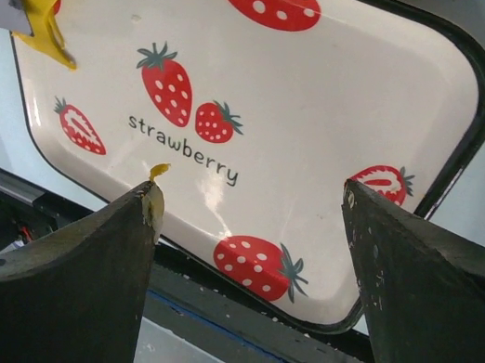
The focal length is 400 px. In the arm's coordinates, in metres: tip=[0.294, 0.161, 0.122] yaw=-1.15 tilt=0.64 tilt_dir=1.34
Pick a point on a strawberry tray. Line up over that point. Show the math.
Strawberry tray: pixel (375, 103)
Spot straight below the gripper: (345, 93)
Offset right in the image ≈ 0.017 m
Offset up in the image ≈ -0.003 m
Image right, in the arm's axes = (cos(yaw), sin(yaw)) = (cos(-1.15), sin(-1.15)) = (0.408, -0.913)
Image up, in the arm's axes = (-sin(yaw), cos(yaw)) = (0.913, 0.408)
Move = offset right × image right + offset up × image up = 0.017 × (0.408, -0.913) + (-0.003) × (0.913, 0.408) = (0.004, -0.017) m
Goal = tip + move = (0.294, 0.161) + (0.004, -0.017) = (0.298, 0.144) m
Length of the move = √(0.004² + (-0.017)²) = 0.017 m
Lined up to begin with (within 0.02 m)? 0.017 < 0.02, so yes
